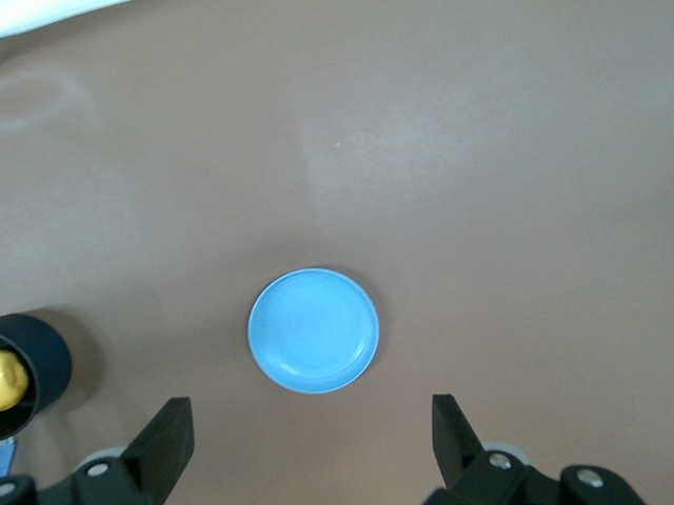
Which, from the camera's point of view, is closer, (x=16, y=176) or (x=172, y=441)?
(x=172, y=441)

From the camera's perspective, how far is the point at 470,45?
22.87 inches

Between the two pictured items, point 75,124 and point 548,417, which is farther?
point 548,417

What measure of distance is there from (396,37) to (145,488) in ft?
2.01

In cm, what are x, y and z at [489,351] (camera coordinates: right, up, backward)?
(24.0, -15.7, -65.2)

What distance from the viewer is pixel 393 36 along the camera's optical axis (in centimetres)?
57.8

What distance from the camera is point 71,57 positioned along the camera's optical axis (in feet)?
1.91

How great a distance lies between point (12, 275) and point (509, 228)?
0.77 metres

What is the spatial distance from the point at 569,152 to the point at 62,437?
0.93 m

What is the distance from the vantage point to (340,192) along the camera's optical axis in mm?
612

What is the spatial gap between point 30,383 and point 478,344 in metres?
0.71

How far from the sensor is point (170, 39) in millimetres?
578

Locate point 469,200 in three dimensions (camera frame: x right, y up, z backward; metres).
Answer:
(0.195, 0.081, -0.614)

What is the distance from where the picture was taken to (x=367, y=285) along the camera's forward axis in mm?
633

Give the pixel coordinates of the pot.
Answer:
[30, 368]

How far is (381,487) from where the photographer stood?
688 millimetres

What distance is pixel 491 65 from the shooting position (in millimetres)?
585

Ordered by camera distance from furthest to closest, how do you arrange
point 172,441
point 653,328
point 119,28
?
1. point 653,328
2. point 119,28
3. point 172,441
